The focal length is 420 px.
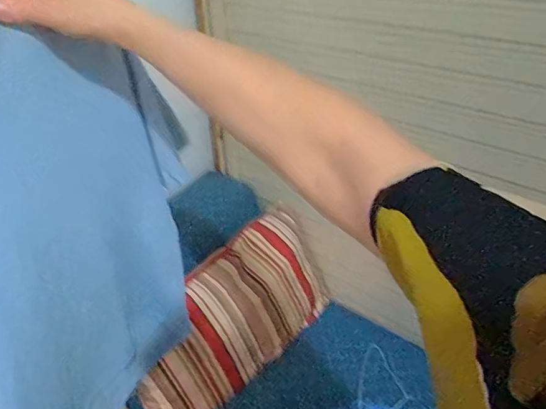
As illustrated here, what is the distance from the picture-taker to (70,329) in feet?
1.73

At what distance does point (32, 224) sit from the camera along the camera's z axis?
466mm

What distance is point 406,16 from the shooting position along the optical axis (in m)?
0.83

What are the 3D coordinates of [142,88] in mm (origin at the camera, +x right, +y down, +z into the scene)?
(-161, -142, 511)

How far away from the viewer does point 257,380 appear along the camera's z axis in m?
1.14

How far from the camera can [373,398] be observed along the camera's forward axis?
1.09 metres

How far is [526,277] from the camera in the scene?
22.6 centimetres

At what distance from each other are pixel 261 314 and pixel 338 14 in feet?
2.46

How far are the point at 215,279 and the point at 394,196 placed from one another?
828 mm

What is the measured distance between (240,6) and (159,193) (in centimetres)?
66.3

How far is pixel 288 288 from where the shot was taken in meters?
1.22

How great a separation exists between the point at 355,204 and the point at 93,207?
0.36m

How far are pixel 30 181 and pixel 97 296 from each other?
197mm

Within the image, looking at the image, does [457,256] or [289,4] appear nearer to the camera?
[457,256]

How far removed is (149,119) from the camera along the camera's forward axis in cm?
53.5

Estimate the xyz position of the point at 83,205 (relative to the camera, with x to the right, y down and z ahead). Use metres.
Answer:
(-0.243, 0.001, 0.519)

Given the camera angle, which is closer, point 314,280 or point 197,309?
point 197,309

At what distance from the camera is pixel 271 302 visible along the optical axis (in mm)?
1164

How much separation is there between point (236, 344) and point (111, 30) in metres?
0.90

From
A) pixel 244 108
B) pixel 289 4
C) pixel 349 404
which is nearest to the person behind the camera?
pixel 244 108

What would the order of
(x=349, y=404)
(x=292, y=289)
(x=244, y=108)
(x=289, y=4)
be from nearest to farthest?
(x=244, y=108)
(x=289, y=4)
(x=349, y=404)
(x=292, y=289)

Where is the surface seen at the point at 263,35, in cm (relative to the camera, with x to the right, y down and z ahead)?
(-3.0, -43.4, 110.0)

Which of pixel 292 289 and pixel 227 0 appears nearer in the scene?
pixel 227 0
